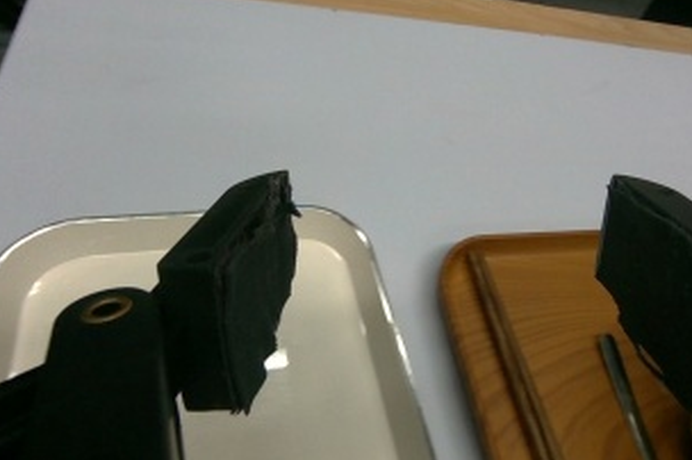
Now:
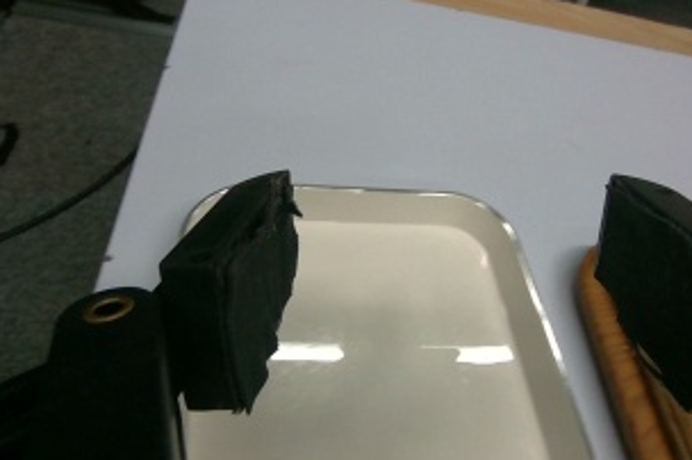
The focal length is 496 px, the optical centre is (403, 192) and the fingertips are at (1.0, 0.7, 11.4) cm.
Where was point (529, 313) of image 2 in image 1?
[381, 322]
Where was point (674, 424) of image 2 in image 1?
[532, 416]
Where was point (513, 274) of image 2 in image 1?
[367, 282]
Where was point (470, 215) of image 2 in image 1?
[324, 225]
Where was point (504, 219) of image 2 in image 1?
[357, 227]
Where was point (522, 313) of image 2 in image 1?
[375, 321]
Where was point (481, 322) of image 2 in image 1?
[338, 331]
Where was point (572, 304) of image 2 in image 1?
[434, 305]
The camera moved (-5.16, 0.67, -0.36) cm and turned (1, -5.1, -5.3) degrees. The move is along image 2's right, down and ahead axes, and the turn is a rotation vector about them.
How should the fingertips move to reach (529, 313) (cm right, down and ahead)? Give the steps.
Same point in image 1: (381, 322)
Lens distortion: small
With the camera's turn undone = (381, 322) rotated by (-1, 5.1, 5.3) degrees = (413, 331)
Disparity in x = 413 - 529 = -116 px
Pixels from centre = 413 - 403 = 10 px
Depth = (focal length * move right - pixels from centre * move ahead) / disparity = (496 * (-5.16) - 10 * (-0.36)) / (-116) = (-2559.36 - (-3.6)) / (-116) = -2555.76 / (-116) = 22.0 cm
Right of the camera = (x - centre x) * depth / focal length = (529 - 403) * 22.0 / 496 = 5.6 cm
Down from the camera = (y - centre y) * depth / focal length = (313 - 192) * 22.0 / 496 = 5.4 cm
From the fingertips = (right, down, depth) - fingertips = (5.6, 5.4, 22.0) - (1.0, 0.7, 11.4) = (4.6, 4.7, 10.6) cm
Would the fingertips close on that exact spot? no
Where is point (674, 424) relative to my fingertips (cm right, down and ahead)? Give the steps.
Same point in image 1: (532, 416)
Lens distortion: small
With the camera's turn undone = (532, 416) rotated by (-1, 5.1, 5.3) degrees = (559, 446)
Disparity in x = 559 - 674 = -115 px
Pixels from centre = 559 - 403 = 156 px
Depth = (focal length * move right - pixels from centre * move ahead) / disparity = (496 * (-5.16) - 156 * (-0.36)) / (-115) = (-2559.36 - (-56.16)) / (-115) = -2503.2 / (-115) = 21.8 cm
Right of the camera: about 12.1 cm
Down from the camera: about 10.3 cm
From the fingertips = (right, down, depth) - fingertips = (12.1, 10.3, 21.8) - (1.0, 0.7, 11.4) = (11.1, 9.6, 10.4) cm
Would the fingertips close on that exact spot? no
